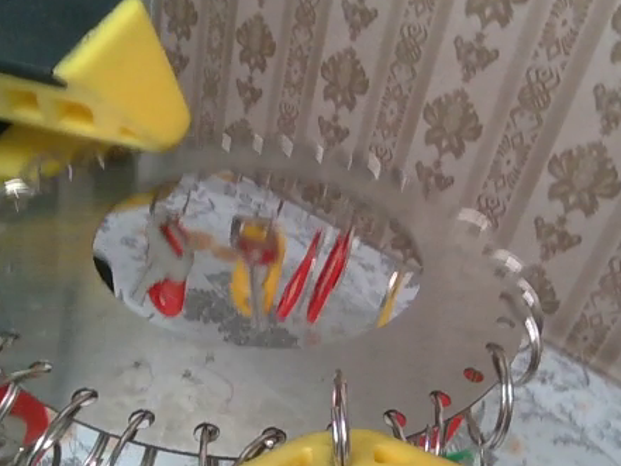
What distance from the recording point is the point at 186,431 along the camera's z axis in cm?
10.4

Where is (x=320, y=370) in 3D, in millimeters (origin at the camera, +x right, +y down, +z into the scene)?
(2, 30, 118)

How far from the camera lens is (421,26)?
56.5 centimetres

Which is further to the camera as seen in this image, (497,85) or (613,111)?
(497,85)

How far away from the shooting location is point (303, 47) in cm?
66.3

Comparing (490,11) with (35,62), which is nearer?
(35,62)

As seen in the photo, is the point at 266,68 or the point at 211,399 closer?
the point at 211,399

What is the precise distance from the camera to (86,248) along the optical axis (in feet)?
0.478

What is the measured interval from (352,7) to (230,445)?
585mm

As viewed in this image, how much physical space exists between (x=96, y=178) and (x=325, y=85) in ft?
1.693

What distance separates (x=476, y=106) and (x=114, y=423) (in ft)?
1.702

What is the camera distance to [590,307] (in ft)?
1.750

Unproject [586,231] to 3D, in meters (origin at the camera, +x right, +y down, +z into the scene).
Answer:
(0.266, -0.001, 0.517)

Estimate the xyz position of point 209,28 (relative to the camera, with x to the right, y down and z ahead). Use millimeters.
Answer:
(-136, -274, 750)

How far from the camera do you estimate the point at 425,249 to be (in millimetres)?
157

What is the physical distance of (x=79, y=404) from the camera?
104mm

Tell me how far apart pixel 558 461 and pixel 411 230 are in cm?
34.2

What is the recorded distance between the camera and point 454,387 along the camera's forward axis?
4.54 inches

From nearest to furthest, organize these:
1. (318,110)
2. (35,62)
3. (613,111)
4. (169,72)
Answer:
(35,62) < (169,72) < (613,111) < (318,110)

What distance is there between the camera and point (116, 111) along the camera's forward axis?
14.9 cm

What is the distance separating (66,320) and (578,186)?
0.499 m

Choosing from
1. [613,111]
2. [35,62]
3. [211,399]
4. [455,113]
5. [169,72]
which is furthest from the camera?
[455,113]

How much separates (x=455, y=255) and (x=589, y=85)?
0.412m
